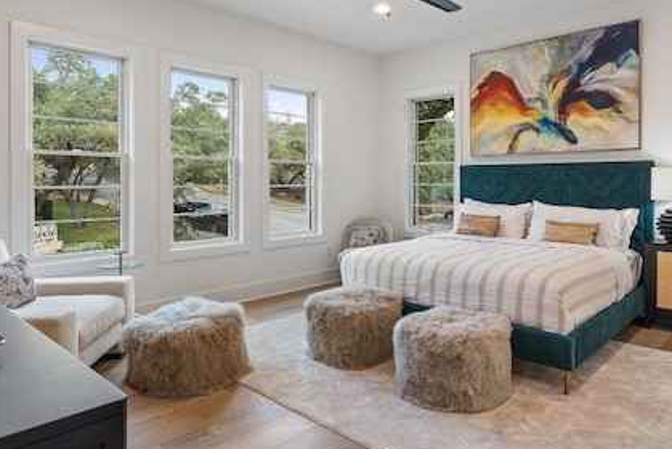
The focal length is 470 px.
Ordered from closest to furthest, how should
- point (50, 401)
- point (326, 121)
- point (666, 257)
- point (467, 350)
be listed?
point (50, 401) → point (467, 350) → point (666, 257) → point (326, 121)

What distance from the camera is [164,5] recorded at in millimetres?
4371

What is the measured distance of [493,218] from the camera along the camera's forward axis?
463 centimetres

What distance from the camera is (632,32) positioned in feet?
13.3

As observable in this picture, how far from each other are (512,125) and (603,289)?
237cm

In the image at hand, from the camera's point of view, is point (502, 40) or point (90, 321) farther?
point (502, 40)

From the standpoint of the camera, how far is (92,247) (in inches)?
167

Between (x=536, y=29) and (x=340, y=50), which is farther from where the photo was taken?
(x=340, y=50)

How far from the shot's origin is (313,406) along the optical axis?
274cm

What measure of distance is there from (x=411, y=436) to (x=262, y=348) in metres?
1.56

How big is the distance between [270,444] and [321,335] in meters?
0.98

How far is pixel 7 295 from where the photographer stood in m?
2.88

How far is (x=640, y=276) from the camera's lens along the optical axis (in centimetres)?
389

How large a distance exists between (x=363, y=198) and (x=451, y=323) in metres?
3.66

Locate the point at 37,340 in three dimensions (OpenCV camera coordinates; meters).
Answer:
(-0.63, 0.24, 1.10)

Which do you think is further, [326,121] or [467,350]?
[326,121]

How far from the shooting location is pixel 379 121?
6.40 m

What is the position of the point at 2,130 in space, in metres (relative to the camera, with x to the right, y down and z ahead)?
(-2.43, -0.70, 3.66)

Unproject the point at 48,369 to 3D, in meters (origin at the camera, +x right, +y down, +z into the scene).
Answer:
(-0.51, 0.26, 0.93)

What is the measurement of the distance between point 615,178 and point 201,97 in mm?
4108

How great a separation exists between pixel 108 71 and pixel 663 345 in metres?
5.07

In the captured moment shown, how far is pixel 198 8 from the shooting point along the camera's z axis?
4.59 m

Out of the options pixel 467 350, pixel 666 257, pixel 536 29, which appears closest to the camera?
pixel 467 350
